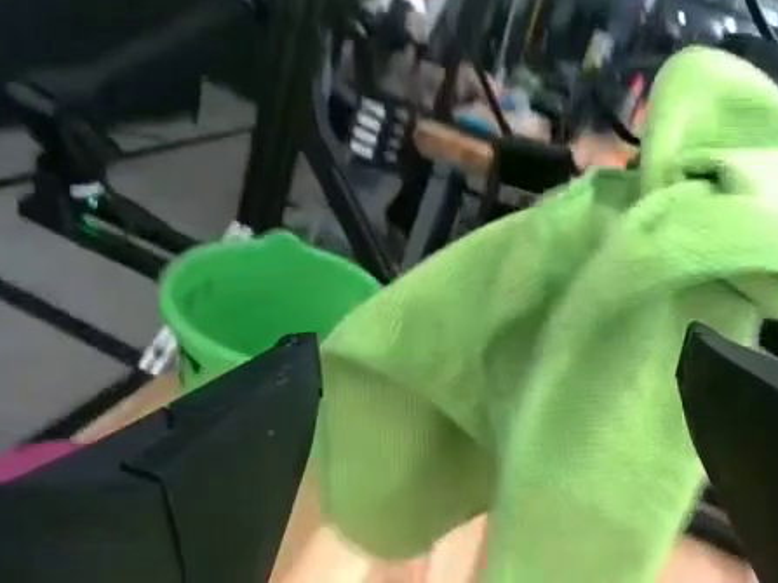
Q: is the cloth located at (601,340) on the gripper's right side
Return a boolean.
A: true
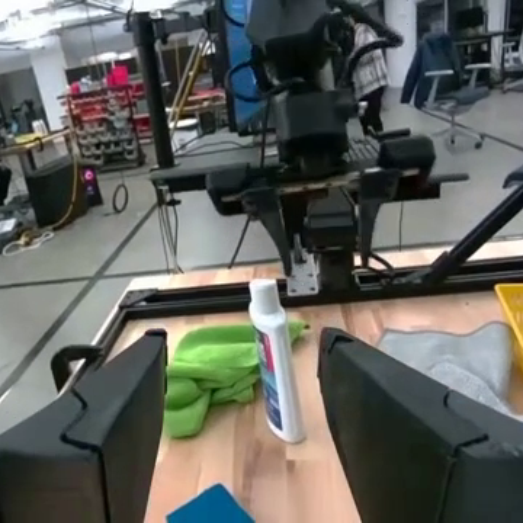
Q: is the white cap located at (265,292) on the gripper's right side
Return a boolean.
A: true
